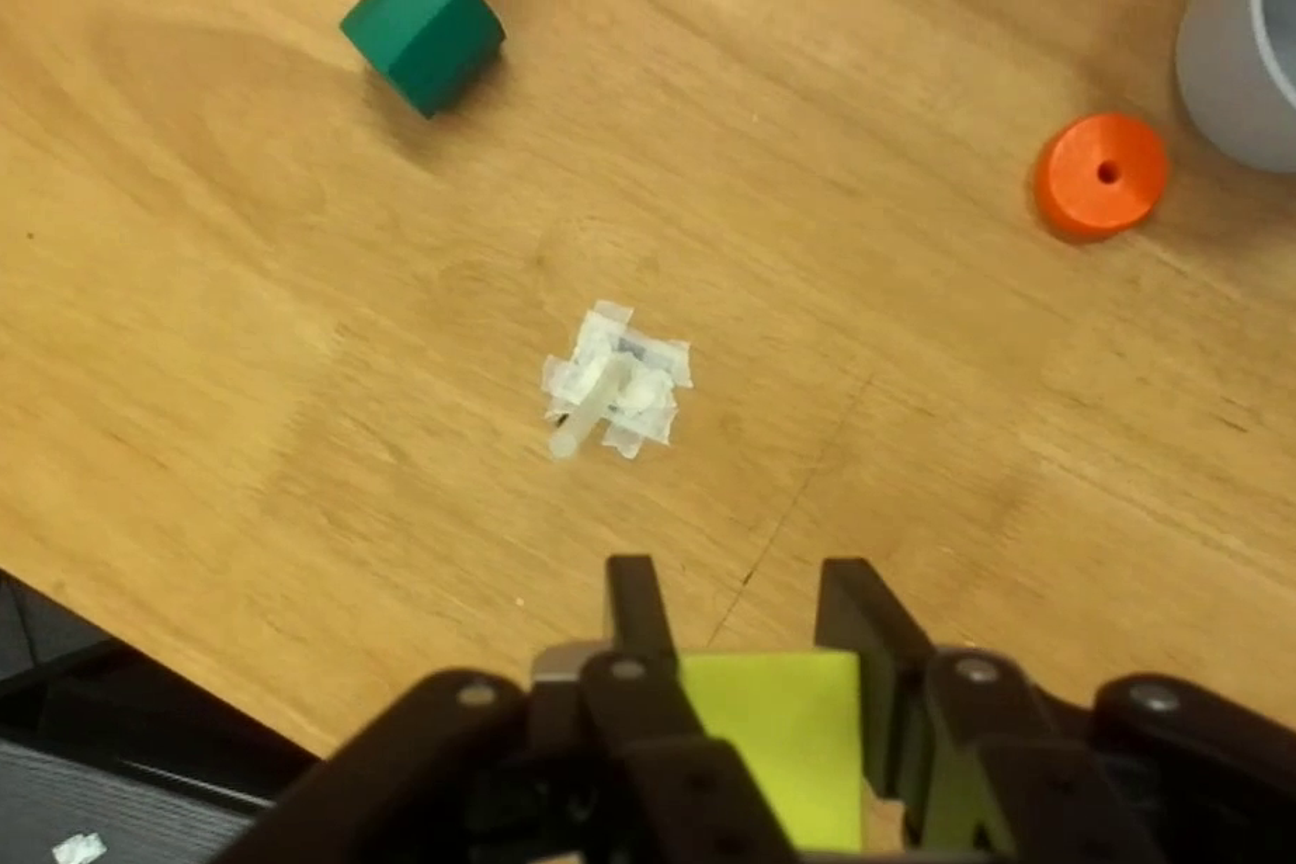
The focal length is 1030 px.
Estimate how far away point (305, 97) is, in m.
0.357
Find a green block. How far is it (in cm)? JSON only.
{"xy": [424, 40], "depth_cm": 31.6}
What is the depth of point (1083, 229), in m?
0.328
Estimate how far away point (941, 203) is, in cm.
33.9
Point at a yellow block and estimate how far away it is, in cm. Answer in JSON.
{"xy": [774, 700], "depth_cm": 14.5}
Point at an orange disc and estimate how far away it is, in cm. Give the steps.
Pixel: (1104, 166)
Edge pixels: (1082, 119), (1119, 230)
Apparent span = √((1119 - 1082)² + (230 - 119)²) = 117 px
Actual span ≈ 3.7 cm
Distance = focal length · actual span / apparent span = 1030 · 3.7 / 117 = 32.6 cm
